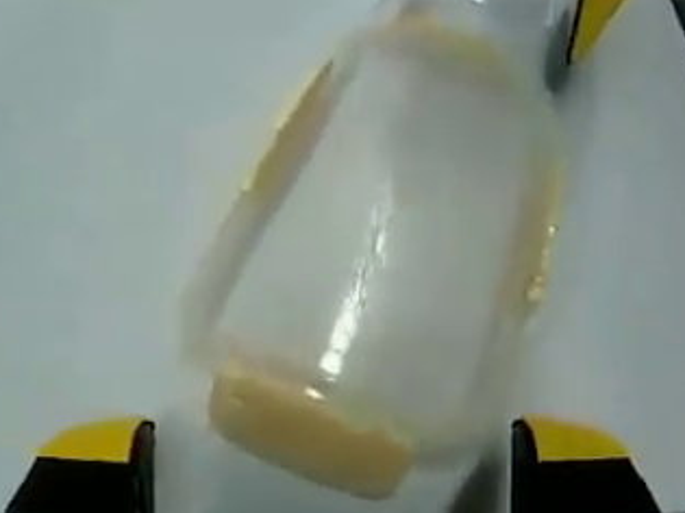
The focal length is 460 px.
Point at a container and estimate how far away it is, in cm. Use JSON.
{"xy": [364, 292], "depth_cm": 15.7}
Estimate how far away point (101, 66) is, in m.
0.20
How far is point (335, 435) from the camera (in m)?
0.13
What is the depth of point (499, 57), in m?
0.23
